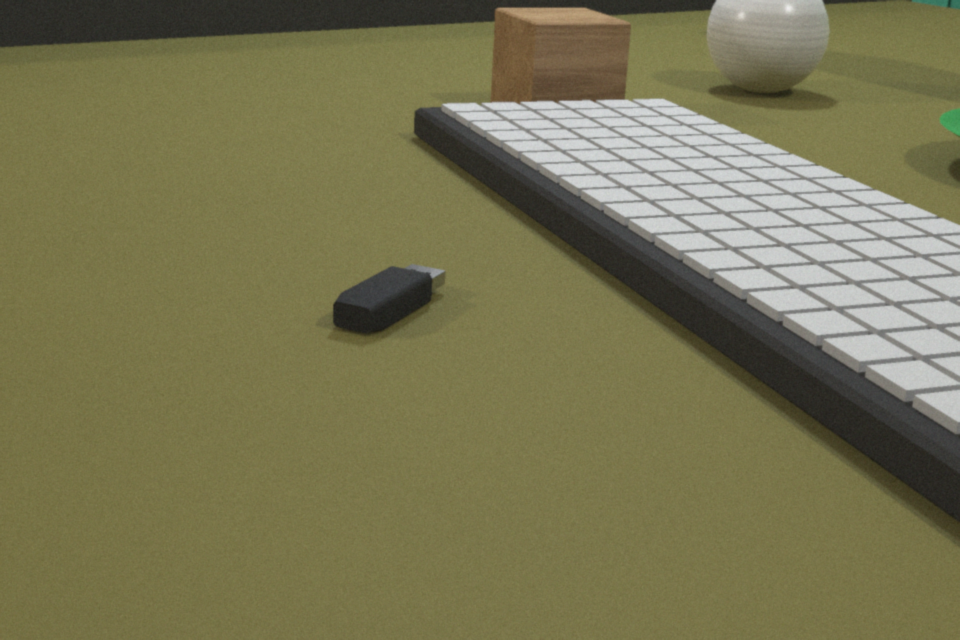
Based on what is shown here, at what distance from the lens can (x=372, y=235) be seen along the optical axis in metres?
0.492

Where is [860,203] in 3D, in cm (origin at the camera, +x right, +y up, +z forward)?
(13.6, 4.2, 50.4)

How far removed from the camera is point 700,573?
282 mm

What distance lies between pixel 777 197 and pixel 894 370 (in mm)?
166

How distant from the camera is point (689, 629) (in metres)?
0.262

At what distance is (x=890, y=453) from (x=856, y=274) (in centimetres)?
10.5

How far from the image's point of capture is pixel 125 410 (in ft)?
1.123

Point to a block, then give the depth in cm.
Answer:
(558, 55), 66.6 cm

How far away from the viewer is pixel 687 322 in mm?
413

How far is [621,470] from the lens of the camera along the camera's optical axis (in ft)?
1.065

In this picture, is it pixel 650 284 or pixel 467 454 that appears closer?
pixel 467 454

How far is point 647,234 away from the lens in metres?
0.454

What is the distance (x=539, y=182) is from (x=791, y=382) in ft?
0.583

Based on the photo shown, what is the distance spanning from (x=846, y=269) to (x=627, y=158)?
0.143 meters

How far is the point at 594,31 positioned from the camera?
669 mm

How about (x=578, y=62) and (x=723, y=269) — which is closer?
(x=723, y=269)

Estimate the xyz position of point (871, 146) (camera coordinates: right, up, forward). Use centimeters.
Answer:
(18.7, 8.3, 67.4)

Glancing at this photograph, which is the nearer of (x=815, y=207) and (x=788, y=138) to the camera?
(x=815, y=207)
